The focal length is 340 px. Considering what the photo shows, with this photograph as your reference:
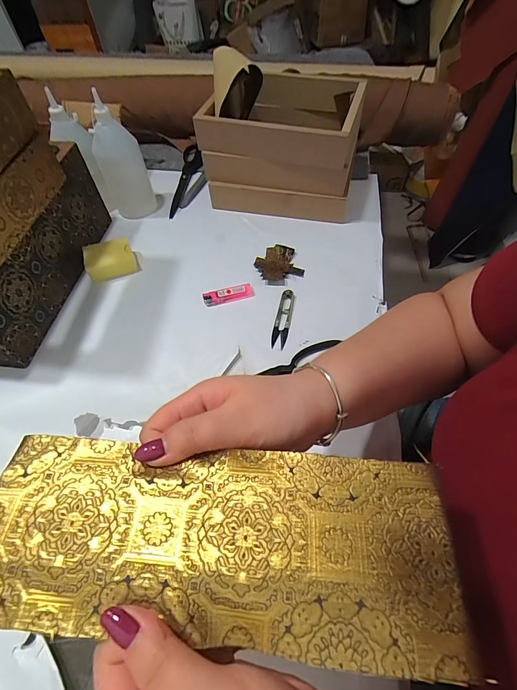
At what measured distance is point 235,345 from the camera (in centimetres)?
48.4

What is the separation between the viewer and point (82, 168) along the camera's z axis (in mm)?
557

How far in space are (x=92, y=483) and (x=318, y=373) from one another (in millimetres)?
165

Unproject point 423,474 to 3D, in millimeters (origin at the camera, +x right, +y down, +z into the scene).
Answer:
(93, 73, 193)

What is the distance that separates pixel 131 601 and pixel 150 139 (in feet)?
2.81

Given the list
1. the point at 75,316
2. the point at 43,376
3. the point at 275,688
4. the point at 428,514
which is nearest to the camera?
the point at 275,688

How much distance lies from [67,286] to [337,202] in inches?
18.46

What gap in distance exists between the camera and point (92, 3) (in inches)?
70.16

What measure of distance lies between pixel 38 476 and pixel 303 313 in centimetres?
38.8

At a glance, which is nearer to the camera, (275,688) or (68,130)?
(275,688)

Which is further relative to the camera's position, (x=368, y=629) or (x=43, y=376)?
(x=43, y=376)

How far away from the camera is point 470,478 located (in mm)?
248

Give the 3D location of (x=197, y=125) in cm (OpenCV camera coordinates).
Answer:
(-9.9, -35.3, 55.3)

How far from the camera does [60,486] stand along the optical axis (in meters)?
0.20

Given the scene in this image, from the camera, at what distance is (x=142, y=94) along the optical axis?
73.7cm

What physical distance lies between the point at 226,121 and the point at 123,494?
1.782 feet

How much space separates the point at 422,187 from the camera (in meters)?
1.56

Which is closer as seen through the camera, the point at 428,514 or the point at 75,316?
the point at 428,514

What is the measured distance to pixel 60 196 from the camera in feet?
1.68

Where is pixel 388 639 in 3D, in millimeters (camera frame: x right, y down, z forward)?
(59, 134, 156)

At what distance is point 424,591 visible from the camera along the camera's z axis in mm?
164

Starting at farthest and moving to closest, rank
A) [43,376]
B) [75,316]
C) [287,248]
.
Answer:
[287,248] > [75,316] > [43,376]

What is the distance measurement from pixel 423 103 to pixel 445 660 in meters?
0.84
